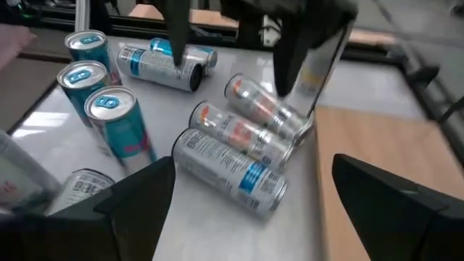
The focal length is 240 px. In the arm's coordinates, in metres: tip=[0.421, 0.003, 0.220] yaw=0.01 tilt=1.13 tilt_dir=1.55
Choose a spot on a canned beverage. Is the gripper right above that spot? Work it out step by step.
Canned beverage: pixel (239, 176)
Where the gripper would land: below the picture
Gap right in the picture ≈ 0.008 m
Gap up in the picture ≈ 0.098 m
Picture right, in the arm's axes = (cos(yaw), sin(yaw)) = (cos(0.01), sin(0.01)) = (1.000, 0.010)
Picture up, in the arm's axes = (-sin(yaw), cos(yaw)) = (-0.010, 1.000)
Move = gap right × picture right + gap up × picture up = 0.008 × (1.000, 0.010) + 0.098 × (-0.010, 1.000) = (0.007, 0.098) m
Goal = tip + move = (0.421, 0.003) + (0.007, 0.098) = (0.428, 0.101) m
Distance to move = √(0.007² + 0.098²) = 0.098 m
Lined up (within 0.02 m)? 0.098 ≥ 0.02, so no
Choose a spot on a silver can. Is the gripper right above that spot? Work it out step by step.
Silver can: pixel (259, 106)
Where the gripper would land: below the picture
Gap right in the picture ≈ 0.044 m
Gap up in the picture ≈ 0.230 m
Picture right, in the arm's axes = (cos(yaw), sin(yaw)) = (cos(0.01), sin(0.01)) = (1.000, 0.010)
Picture up, in the arm's axes = (-sin(yaw), cos(yaw)) = (-0.010, 1.000)
Move = gap right × picture right + gap up × picture up = 0.044 × (1.000, 0.010) + 0.230 × (-0.010, 1.000) = (0.042, 0.230) m
Goal = tip + move = (0.421, 0.003) + (0.042, 0.230) = (0.463, 0.233) m
Distance to move = √(0.042² + 0.230²) = 0.234 m
Lined up (within 0.02 m)? 0.234 ≥ 0.02, so no
